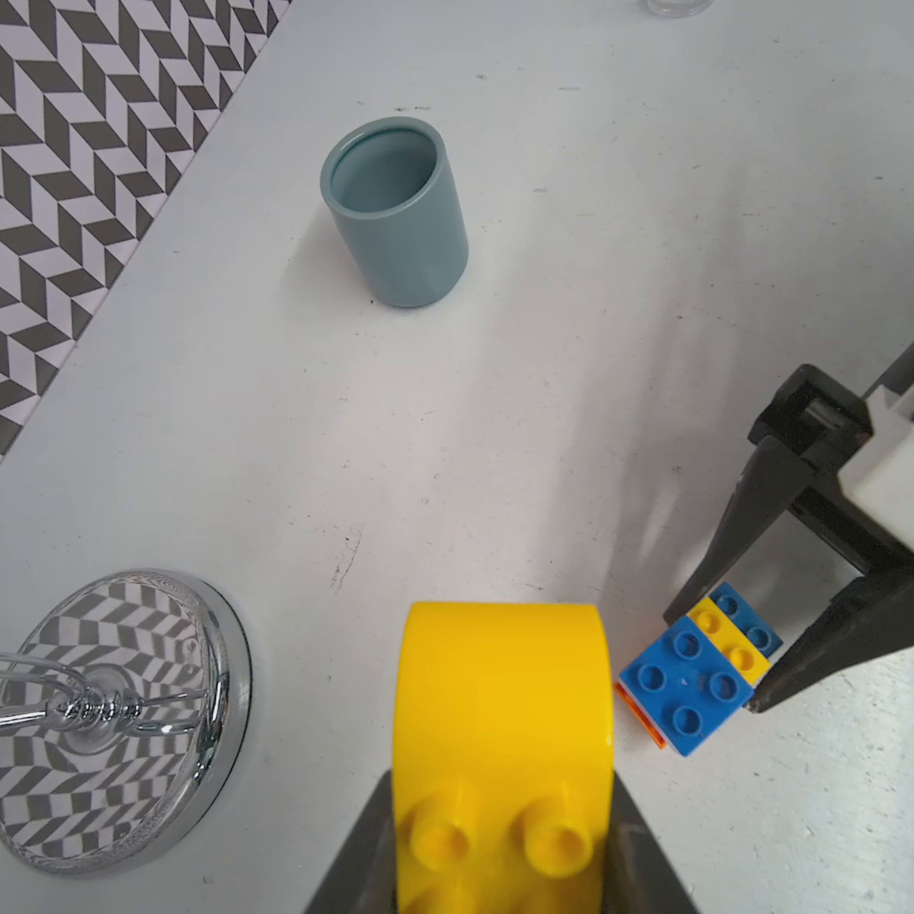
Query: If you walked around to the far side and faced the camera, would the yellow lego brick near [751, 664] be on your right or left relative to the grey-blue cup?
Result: left
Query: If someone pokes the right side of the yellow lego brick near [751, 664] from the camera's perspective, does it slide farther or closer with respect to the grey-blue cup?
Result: closer
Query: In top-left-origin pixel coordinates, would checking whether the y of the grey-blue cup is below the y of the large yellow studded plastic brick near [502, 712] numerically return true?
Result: yes
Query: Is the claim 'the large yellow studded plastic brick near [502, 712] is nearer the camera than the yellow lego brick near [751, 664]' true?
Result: yes
